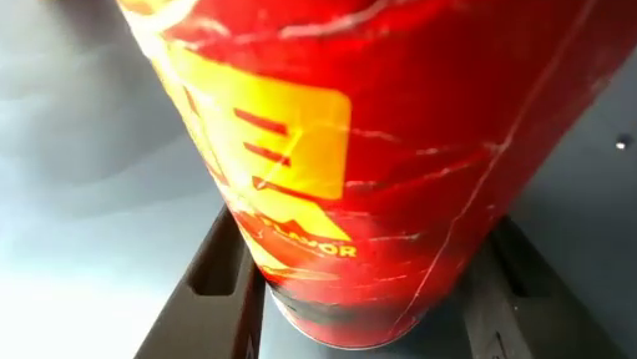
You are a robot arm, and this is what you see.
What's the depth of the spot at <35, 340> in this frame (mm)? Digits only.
172
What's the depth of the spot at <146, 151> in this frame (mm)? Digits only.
215
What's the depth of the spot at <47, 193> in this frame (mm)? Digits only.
208
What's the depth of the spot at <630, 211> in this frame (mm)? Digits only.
182
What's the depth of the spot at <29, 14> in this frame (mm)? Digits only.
263
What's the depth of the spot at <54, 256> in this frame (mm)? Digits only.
191
